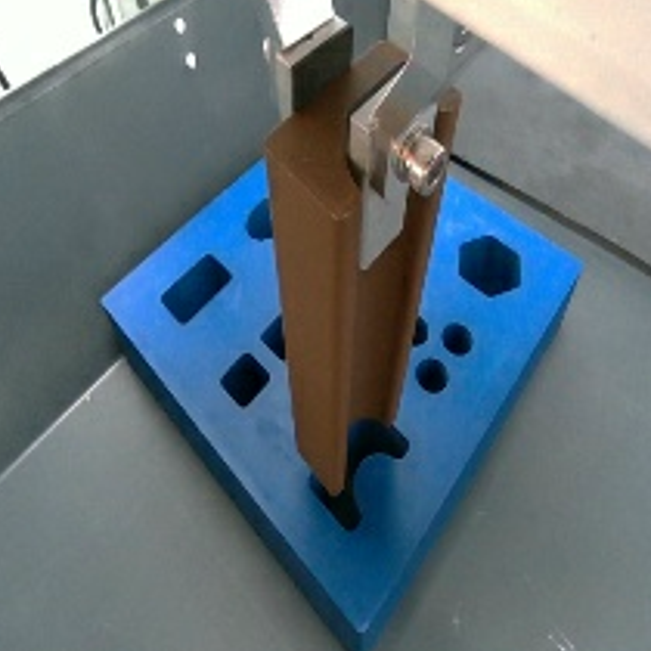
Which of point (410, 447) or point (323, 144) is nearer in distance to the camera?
point (323, 144)

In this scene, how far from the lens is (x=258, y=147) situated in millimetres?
410

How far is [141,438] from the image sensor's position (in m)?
0.326

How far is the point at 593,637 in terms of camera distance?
0.849 feet

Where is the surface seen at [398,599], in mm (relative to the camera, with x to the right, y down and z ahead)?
(39, 110, 261)

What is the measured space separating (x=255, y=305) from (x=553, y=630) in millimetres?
218

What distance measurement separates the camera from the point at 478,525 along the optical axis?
29.0 centimetres

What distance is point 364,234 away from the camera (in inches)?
5.04

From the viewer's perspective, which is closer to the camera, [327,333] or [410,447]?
[327,333]

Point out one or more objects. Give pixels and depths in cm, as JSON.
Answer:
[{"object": "wall", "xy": [44, 240], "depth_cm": 30.2}]

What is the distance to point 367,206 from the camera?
0.402 feet

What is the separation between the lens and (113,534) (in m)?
0.295

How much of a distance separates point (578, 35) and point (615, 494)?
0.953ft

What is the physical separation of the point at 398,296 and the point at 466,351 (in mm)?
140

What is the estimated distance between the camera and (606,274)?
378 millimetres

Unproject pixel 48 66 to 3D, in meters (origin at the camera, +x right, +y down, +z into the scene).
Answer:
(-0.168, -0.118, 0.285)

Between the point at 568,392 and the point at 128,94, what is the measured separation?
33.4 centimetres

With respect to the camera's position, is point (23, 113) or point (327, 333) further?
point (23, 113)
